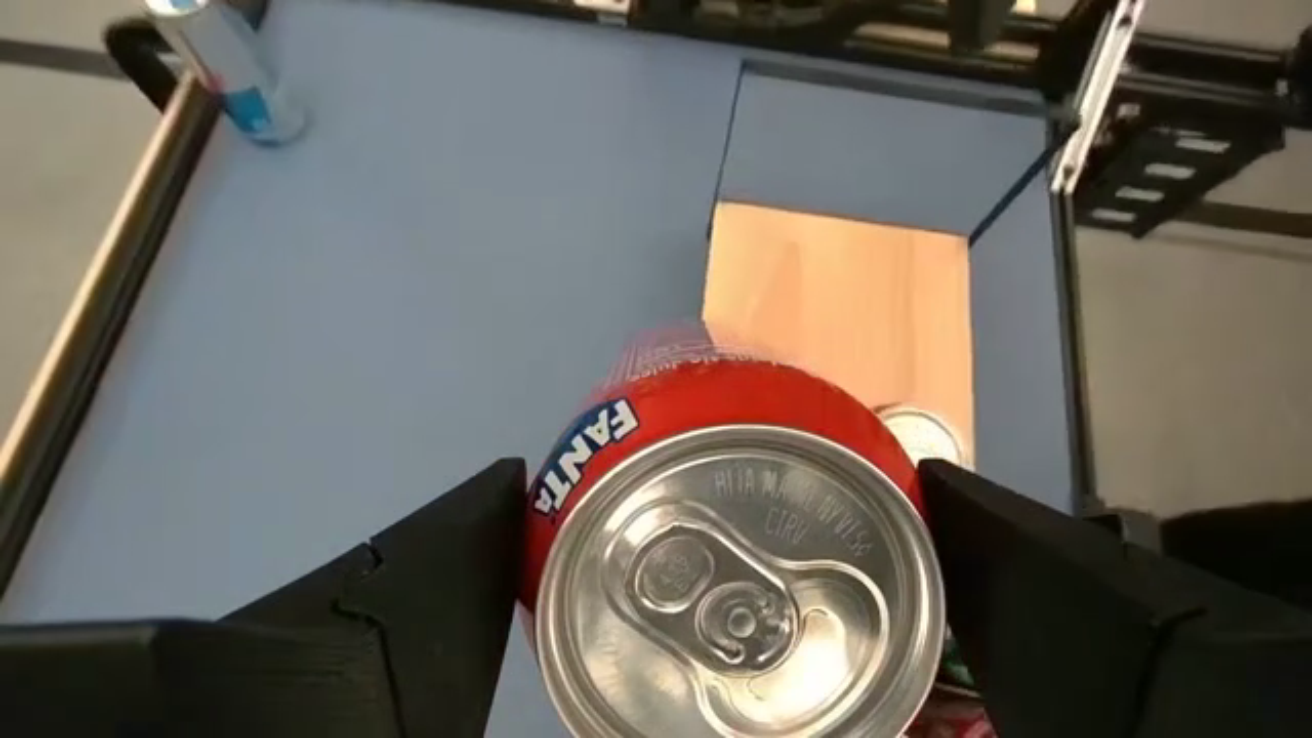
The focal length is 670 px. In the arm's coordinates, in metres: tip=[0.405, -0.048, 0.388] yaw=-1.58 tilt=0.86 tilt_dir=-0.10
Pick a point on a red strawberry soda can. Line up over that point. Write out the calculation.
Red strawberry soda can: at (734, 583)
Spot straight below the gripper: (723, 491)
Gap right in the image ~ 0.000 m
Gap up in the image ~ -0.016 m
Image right, in the arm's axes = (cos(yaw), sin(yaw)) = (cos(-1.58), sin(-1.58)) = (-0.009, -1.000)
Image up, in the arm's axes = (-sin(yaw), cos(yaw)) = (1.000, -0.009)
Move = gap right * image right + gap up * image up = 0.000 * (-0.009, -1.000) + (-0.016) * (1.000, -0.009) = (-0.016, 0.000) m
Target = tip + move = (0.405, -0.048) + (-0.016, 0.000) = (0.389, -0.048) m
Length of the move = sqrt((-0.016)**2 + 0.000**2) = 0.016 m
Lined up already (within 0.02 m)? 0.016 < 0.02, so yes
